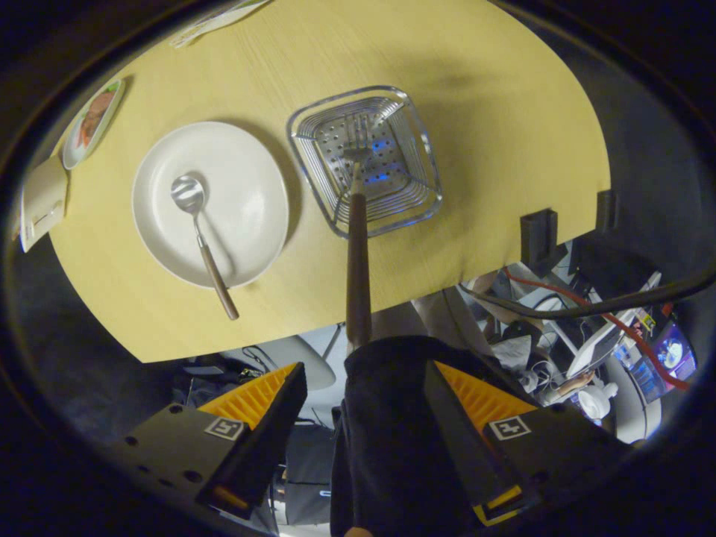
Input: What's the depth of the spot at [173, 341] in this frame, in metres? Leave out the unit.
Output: 0.373
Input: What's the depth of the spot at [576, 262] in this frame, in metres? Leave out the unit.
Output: 1.256
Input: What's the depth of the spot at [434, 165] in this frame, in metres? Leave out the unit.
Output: 0.223
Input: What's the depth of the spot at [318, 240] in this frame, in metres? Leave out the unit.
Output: 0.268
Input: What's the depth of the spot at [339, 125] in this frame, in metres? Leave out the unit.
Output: 0.199
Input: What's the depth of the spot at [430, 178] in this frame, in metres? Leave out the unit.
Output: 0.230
